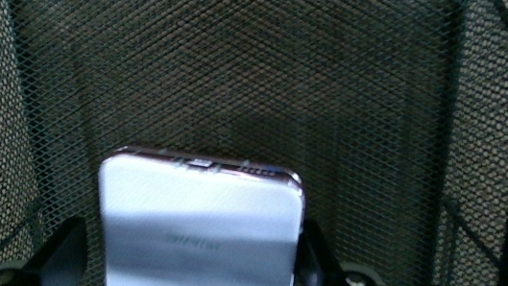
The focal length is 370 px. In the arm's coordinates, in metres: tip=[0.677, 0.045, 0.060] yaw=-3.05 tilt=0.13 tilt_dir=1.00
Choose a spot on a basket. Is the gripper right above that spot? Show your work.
Basket: at (227, 35)
Going straight down, the gripper lands at: (194, 229)
Error right in the image ≈ 0.012 m
Error up in the image ≈ 0.081 m
Image right, in the arm's axes = (cos(yaw), sin(yaw)) = (cos(-3.05), sin(-3.05)) = (-0.996, -0.091)
Image up, in the arm's axes = (-sin(yaw), cos(yaw)) = (0.091, -0.996)
Move = error right · image right + error up · image up = 0.012 · (-0.996, -0.091) + 0.081 · (0.091, -0.996) = (-0.005, -0.082) m
Target = tip + move = (0.677, 0.045) + (-0.005, -0.082) = (0.672, -0.037) m
Distance to move = √((-0.005)² + (-0.082)²) = 0.082 m
Lined up (within 0.02 m)? 0.082 ≥ 0.02, so no
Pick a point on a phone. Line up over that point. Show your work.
Phone: at (198, 242)
Going straight down, the gripper lands at: (194, 229)
Error right in the image ≈ 0.006 m
Error up in the image ≈ 0.014 m (measured in the arm's xy plane; from this camera angle, the point appears below the landing spot)
Image right, in the arm's axes = (cos(yaw), sin(yaw)) = (cos(-3.05), sin(-3.05)) = (-0.996, -0.091)
Image up, in the arm's axes = (-sin(yaw), cos(yaw)) = (0.091, -0.996)
Move = error right · image right + error up · image up = 0.006 · (-0.996, -0.091) + 0.014 · (0.091, -0.996) = (-0.005, -0.014) m
Target = tip + move = (0.677, 0.045) + (-0.005, -0.014) = (0.672, 0.031) m
Distance to move = √((-0.005)² + (-0.014)²) = 0.015 m
Lined up already (within 0.02 m)? 0.015 < 0.02, so yes
